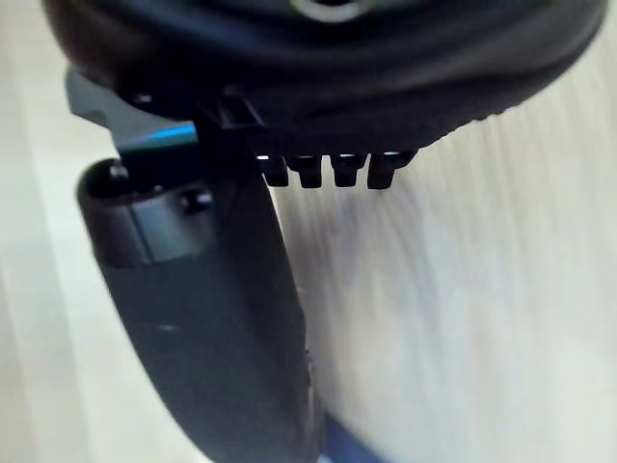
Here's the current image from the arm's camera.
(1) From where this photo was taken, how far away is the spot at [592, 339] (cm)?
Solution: About 11 cm
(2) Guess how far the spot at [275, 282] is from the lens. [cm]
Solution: About 7 cm
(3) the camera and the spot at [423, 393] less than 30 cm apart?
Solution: Yes
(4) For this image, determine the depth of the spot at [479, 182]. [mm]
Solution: About 149 mm
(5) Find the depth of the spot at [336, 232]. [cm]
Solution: About 27 cm
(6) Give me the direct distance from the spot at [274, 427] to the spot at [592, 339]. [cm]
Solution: About 13 cm
